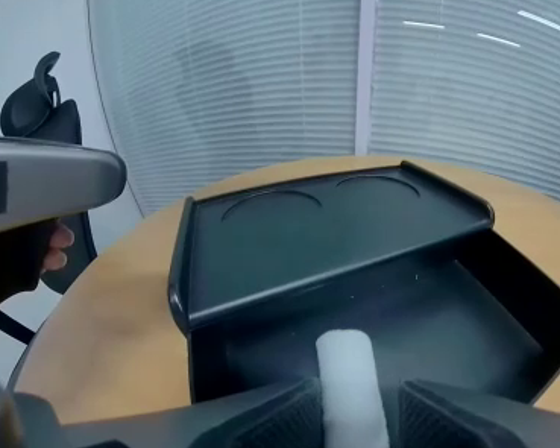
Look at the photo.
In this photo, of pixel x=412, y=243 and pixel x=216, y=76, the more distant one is pixel x=216, y=76.
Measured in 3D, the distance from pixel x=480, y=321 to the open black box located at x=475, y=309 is 13 millimetres.
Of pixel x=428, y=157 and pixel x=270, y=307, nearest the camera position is pixel x=270, y=307.
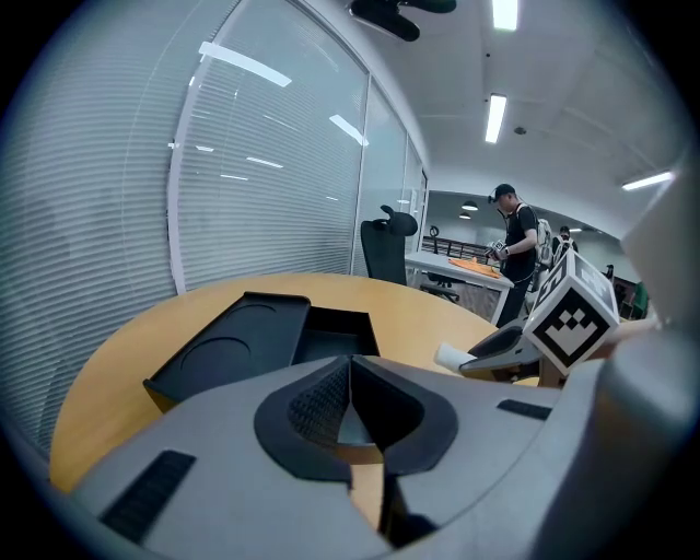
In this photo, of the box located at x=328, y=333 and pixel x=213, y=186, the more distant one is pixel x=213, y=186.
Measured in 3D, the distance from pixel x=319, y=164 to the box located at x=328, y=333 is 883 millimetres.
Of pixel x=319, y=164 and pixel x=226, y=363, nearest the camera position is pixel x=226, y=363.
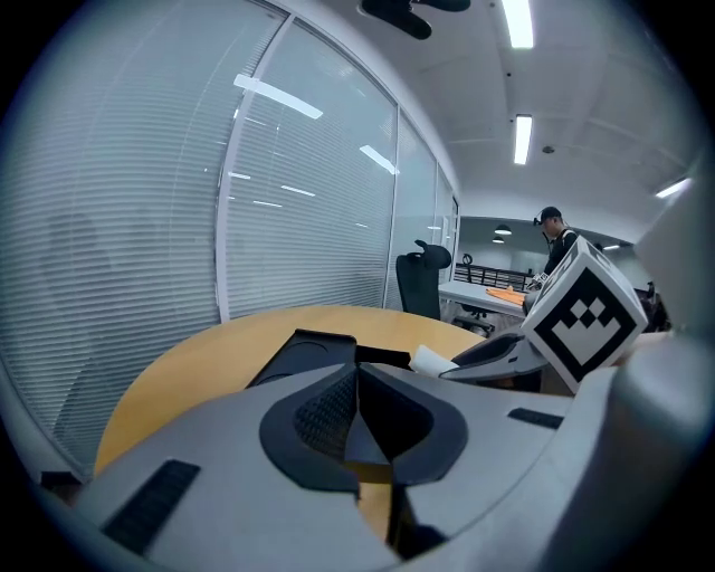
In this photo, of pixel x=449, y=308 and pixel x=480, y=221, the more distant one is pixel x=480, y=221.
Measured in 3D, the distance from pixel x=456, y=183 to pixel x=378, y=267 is 3239 millimetres.
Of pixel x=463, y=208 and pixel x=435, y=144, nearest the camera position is pixel x=435, y=144.
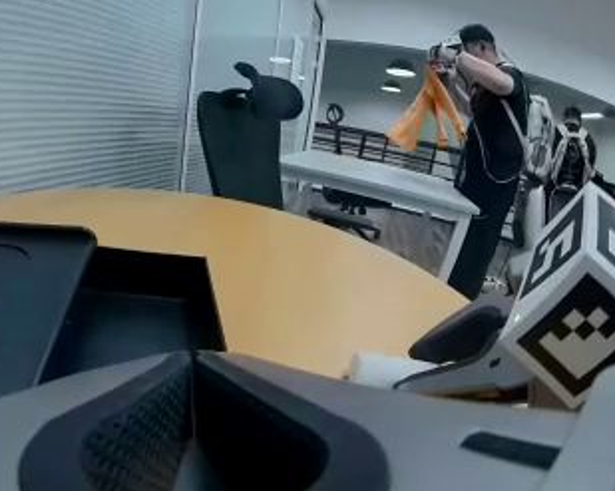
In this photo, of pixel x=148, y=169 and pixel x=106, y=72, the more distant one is pixel x=148, y=169.
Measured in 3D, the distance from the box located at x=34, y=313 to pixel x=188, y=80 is 1173 millimetres.
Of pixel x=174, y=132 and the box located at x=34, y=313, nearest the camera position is the box located at x=34, y=313.
